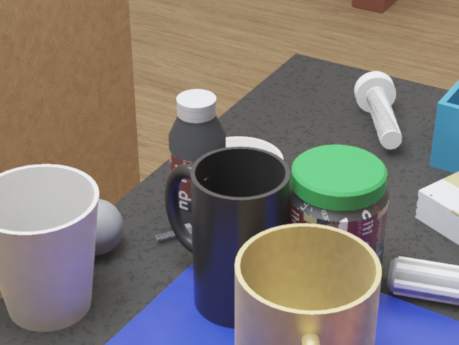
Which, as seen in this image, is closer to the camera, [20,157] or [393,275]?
[393,275]

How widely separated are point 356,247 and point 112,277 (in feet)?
0.688

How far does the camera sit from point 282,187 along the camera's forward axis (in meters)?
0.620

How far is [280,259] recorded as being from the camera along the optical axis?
609 millimetres

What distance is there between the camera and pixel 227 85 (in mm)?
2635

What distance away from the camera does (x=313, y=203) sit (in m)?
0.634

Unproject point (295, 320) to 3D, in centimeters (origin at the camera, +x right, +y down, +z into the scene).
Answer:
(3.7, 8.2, 53.3)

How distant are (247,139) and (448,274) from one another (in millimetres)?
243

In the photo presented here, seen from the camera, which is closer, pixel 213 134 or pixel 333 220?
pixel 333 220

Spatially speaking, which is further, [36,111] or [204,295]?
[36,111]

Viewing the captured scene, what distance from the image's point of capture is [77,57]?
3.546 feet

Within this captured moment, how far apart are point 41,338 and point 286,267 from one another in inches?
7.02

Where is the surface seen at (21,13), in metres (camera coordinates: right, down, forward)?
(-0.211, -0.161, 0.978)

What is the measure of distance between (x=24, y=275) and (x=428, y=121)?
443 mm

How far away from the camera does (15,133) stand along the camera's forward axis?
1.021m

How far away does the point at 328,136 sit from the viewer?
0.887m

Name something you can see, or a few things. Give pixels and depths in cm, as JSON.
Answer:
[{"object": "bolt", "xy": [378, 103], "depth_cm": 88.4}]

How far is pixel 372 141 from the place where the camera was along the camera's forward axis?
881 mm
